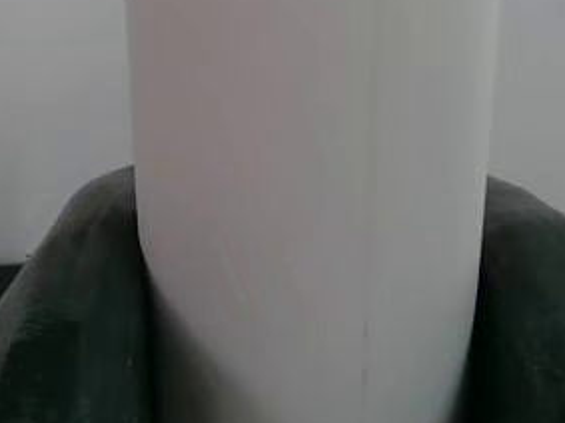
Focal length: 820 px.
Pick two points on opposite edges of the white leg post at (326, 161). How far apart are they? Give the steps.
Physical size: about 2.9 cm
Edge pixels: (136, 161), (484, 161)
Apparent size = 484 - 136 = 348 px
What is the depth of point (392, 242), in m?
0.063
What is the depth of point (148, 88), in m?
0.068
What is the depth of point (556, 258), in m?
0.067
